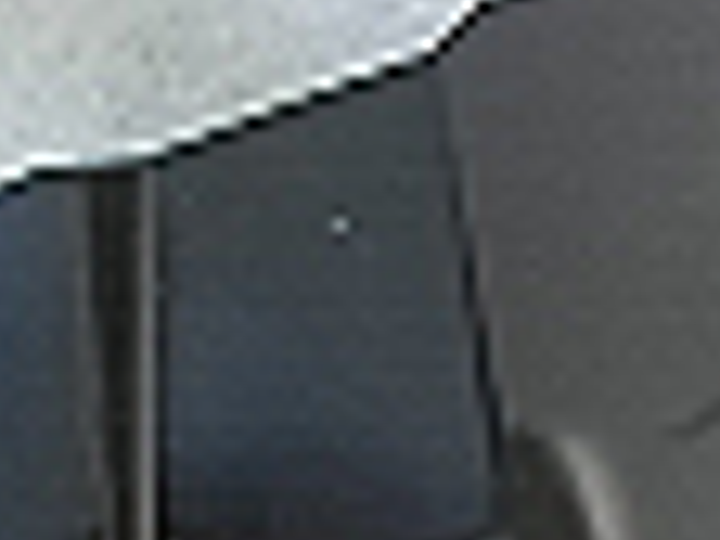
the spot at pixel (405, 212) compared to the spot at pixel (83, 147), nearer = the spot at pixel (405, 212)
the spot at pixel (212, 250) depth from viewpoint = 22.7 inches
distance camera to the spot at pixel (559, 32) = 18.9 inches
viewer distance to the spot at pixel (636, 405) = 16.8 inches
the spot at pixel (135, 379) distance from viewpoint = 22.5 inches
